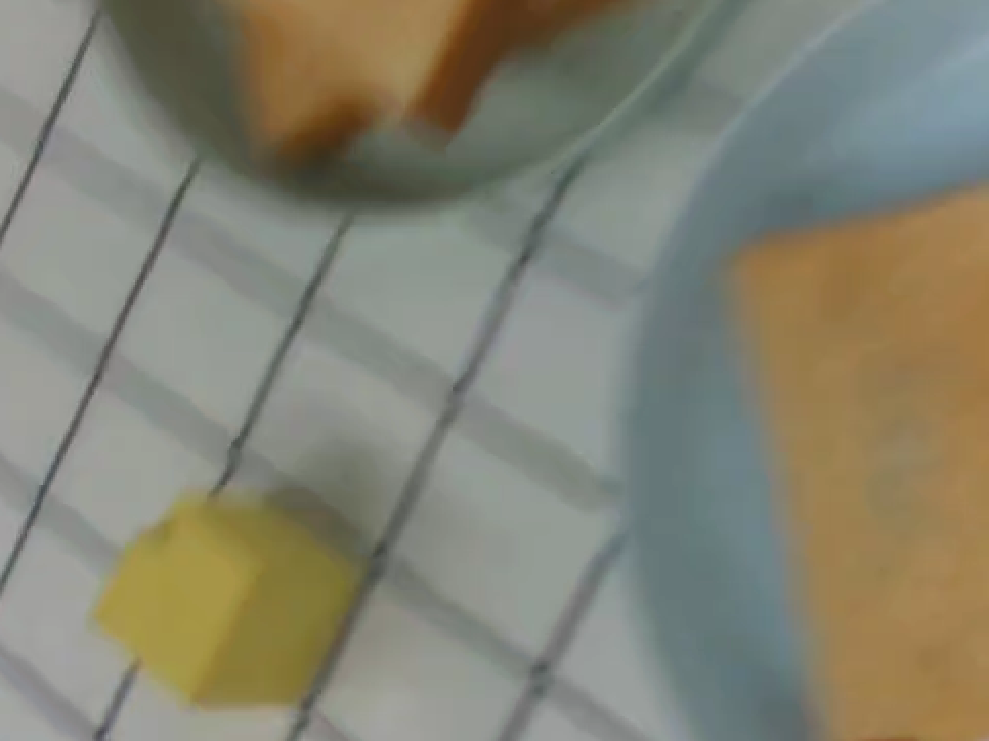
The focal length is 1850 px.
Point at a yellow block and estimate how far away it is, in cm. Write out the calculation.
Location: (226, 594)
Edge pixels: (140, 537), (318, 667)
Apparent size = sqrt((318 - 140)^2 + (667 - 537)^2) = 220 px
Actual size: about 4.8 cm
Distance = focal length * actual size / apparent size = 1850 * 4.8 / 220 = 40.4 cm
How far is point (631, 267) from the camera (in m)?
0.383
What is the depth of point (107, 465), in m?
0.458
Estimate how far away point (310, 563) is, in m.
0.399
